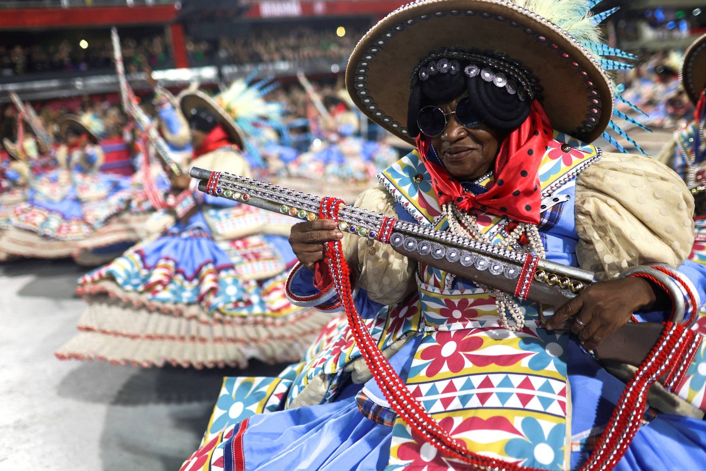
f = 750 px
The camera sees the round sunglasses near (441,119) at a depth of 145 centimetres.
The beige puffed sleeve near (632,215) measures 22 centimetres across.
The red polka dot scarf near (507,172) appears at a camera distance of 142 centimetres.
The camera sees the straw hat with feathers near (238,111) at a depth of 371 centimetres.
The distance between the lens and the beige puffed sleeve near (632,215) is 137 centimetres.
